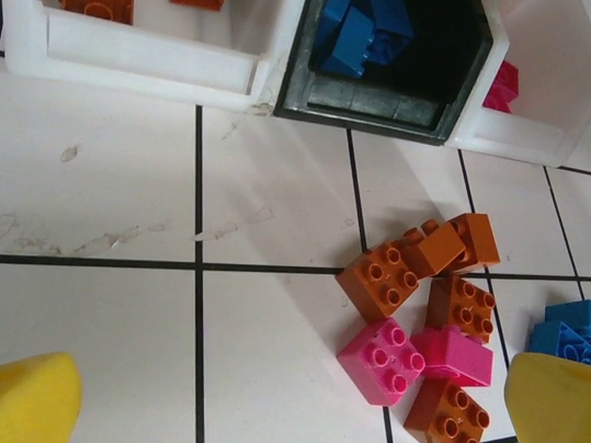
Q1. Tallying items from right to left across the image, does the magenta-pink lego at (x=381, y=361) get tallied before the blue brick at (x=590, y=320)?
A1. No

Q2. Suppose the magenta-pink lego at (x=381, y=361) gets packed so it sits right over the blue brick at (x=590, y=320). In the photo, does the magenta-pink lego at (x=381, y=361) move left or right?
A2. Right

